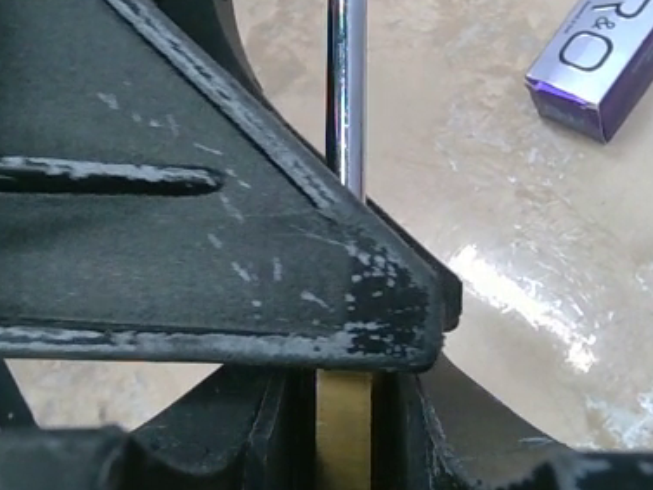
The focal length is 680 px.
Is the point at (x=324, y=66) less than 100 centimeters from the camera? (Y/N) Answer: Y
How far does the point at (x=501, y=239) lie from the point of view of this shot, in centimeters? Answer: Roughly 38.5 centimeters
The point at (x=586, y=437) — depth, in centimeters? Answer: Roughly 32.9 centimeters
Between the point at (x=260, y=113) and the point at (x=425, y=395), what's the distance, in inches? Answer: Roughly 1.7 inches
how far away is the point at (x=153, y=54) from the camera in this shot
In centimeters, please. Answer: Roughly 9.4 centimeters
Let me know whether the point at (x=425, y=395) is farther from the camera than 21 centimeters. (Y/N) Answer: N
